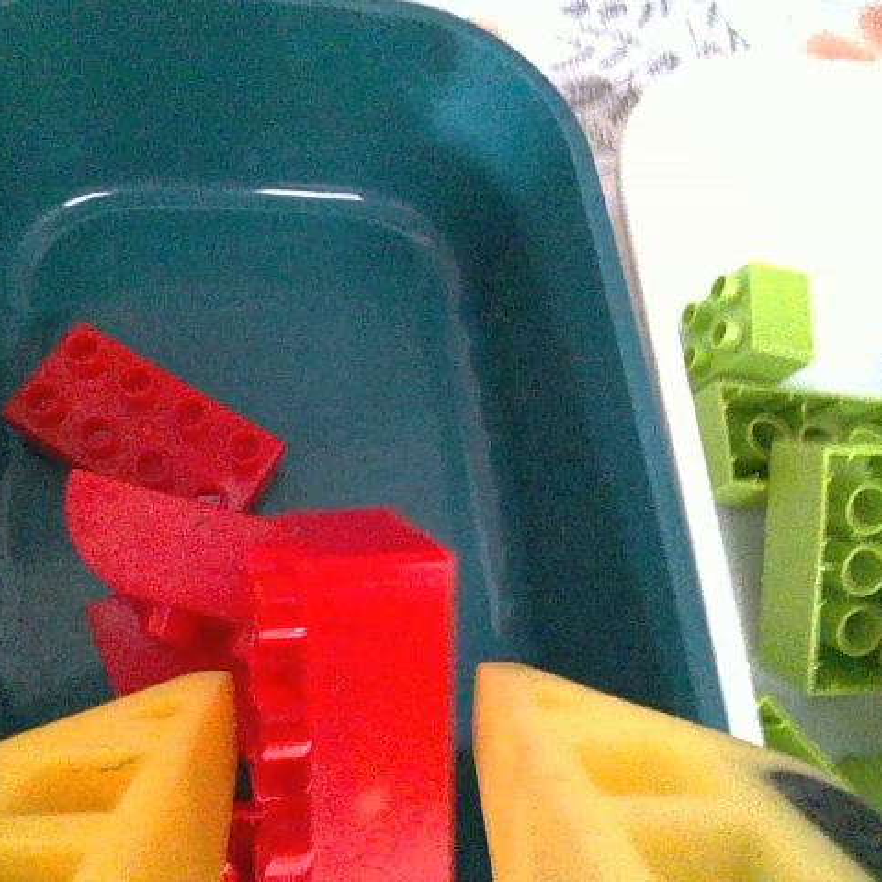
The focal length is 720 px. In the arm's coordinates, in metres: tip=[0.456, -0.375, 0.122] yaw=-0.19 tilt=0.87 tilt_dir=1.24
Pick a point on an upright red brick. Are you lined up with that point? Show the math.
Upright red brick: pixel (355, 625)
Going straight down, the gripper lands at: (356, 704)
Offset right in the picture ≈ -0.002 m
Offset up in the picture ≈ 0.008 m
Picture right, in the arm's axes = (cos(yaw), sin(yaw)) = (cos(-0.19), sin(-0.19)) = (0.982, -0.189)
Picture up, in the arm's axes = (-sin(yaw), cos(yaw)) = (0.189, 0.982)
Move = offset right · picture right + offset up · picture up = -0.002 · (0.982, -0.189) + 0.008 · (0.189, 0.982) = (0.000, 0.008) m
New position = tip + move = (0.456, -0.375) + (0.000, 0.008) = (0.456, -0.367) m
Length of the move = √(0.000² + 0.008²) = 0.008 m
Lined up (within 0.02 m)? 0.008 < 0.02, so yes
